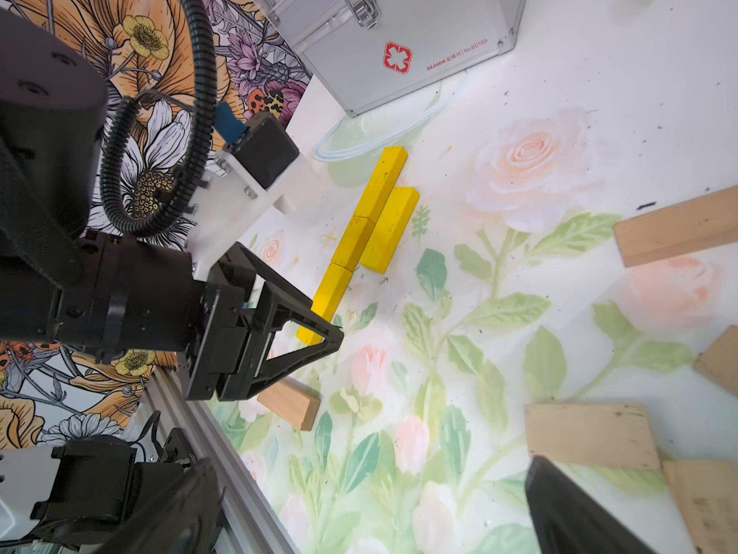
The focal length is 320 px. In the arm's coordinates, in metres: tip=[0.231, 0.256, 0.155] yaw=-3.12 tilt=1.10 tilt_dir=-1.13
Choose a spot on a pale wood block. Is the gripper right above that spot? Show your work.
Pale wood block: at (715, 503)
Going straight down, the gripper lands at: (520, 470)
Offset right in the image: about 0.085 m
Offset up in the image: about -0.012 m
Image right, in the arm's axes = (cos(yaw), sin(yaw)) = (cos(-3.12), sin(-3.12)) = (-1.000, -0.022)
Image up, in the arm's axes = (-sin(yaw), cos(yaw)) = (0.022, -1.000)
Move = offset right * image right + offset up * image up = 0.085 * (-1.000, -0.022) + (-0.012) * (0.022, -1.000) = (-0.085, 0.010) m
Target = tip + move = (0.231, 0.256) + (-0.085, 0.010) = (0.146, 0.266) m
Distance to move = sqrt((-0.085)^2 + 0.010^2) = 0.086 m
Lined up (within 0.02 m)? 0.086 >= 0.02, so no
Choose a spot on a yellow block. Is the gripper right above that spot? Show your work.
Yellow block: at (405, 196)
Going straight down, the gripper lands at: (520, 470)
Offset right in the image: about -0.063 m
Offset up in the image: about 0.238 m
Image right, in the arm's axes = (cos(yaw), sin(yaw)) = (cos(-3.12), sin(-3.12)) = (-1.000, -0.022)
Image up, in the arm's axes = (-sin(yaw), cos(yaw)) = (0.022, -1.000)
Move = offset right * image right + offset up * image up = -0.063 * (-1.000, -0.022) + 0.238 * (0.022, -1.000) = (0.068, -0.237) m
Target = tip + move = (0.231, 0.256) + (0.068, -0.237) = (0.299, 0.019) m
Distance to move = sqrt(0.068^2 + (-0.237)^2) = 0.247 m
Lined up (within 0.02 m)? 0.247 >= 0.02, so no
